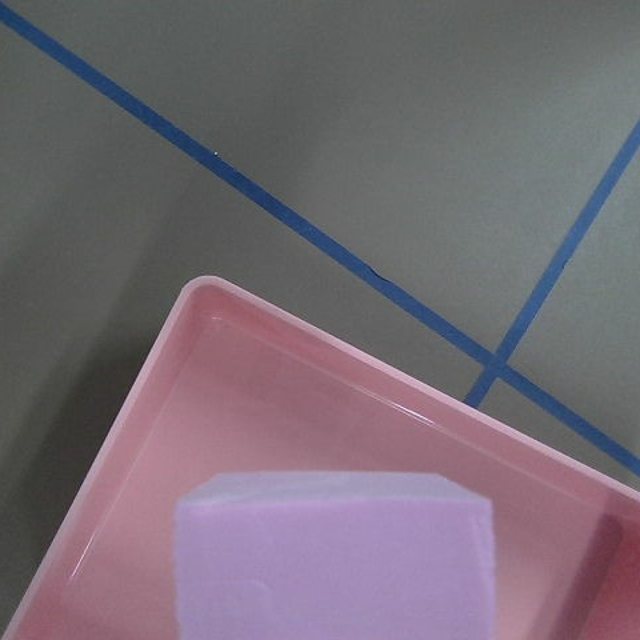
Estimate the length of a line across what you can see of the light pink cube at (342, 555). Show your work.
Real size ≈ 6.0 cm
Endpoints: (175, 555), (494, 555)
Size in pixels = 494 − 175 = 319 px
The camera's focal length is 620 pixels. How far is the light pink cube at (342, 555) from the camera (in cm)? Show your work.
Depth = focal length × real size ÷ size in pixels = 620 × 6.0 ÷ 319 = 11.7 cm
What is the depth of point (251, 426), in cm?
38.4
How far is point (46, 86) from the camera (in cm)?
38.9
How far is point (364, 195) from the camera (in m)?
0.40
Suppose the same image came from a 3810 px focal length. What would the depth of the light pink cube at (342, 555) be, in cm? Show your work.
Depth = focal length × real size ÷ size in pixels = 3810 × 6.0 ÷ 319 = 71.7 cm
